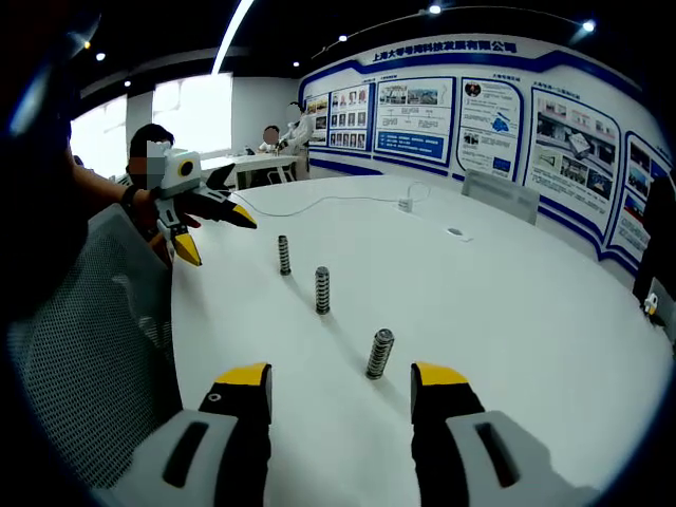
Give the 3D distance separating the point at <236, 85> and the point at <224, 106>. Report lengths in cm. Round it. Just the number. 50
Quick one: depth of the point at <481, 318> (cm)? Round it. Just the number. 25
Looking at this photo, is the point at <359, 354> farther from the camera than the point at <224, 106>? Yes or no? no
